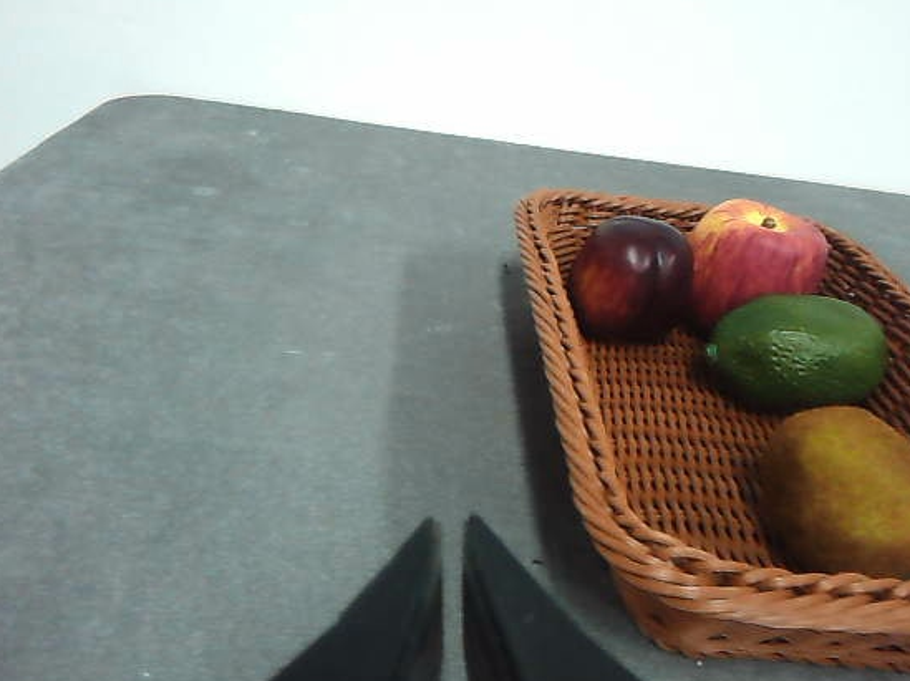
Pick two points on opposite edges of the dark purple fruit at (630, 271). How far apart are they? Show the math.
True size ≈ 6.3 cm
Edge pixels: (630, 216), (630, 340)
Size in pixels = 340 - 216 = 124 px
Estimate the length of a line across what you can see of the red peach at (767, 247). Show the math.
True size ≈ 6.5 cm
Edge pixels: (693, 270), (820, 231)
Size in pixels = √((820 - 693)² + (270 - 231)²) = 133 px
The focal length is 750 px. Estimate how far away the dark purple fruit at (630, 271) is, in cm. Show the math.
Distance from the camera = focal length · true size / size in pixels = 750 · 6.3 / 124 = 38.1 cm
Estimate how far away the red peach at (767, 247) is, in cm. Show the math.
Distance from the camera = focal length · true size / size in pixels = 750 · 6.5 / 133 = 36.7 cm
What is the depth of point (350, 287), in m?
0.431
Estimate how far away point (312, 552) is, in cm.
26.4
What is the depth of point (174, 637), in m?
0.229
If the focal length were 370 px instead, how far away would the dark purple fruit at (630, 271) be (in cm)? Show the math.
Distance from the camera = focal length · true size / size in pixels = 370 · 6.3 / 124 = 18.8 cm
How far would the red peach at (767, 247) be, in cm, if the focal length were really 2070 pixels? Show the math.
Distance from the camera = focal length · true size / size in pixels = 2070 · 6.5 / 133 = 101.2 cm
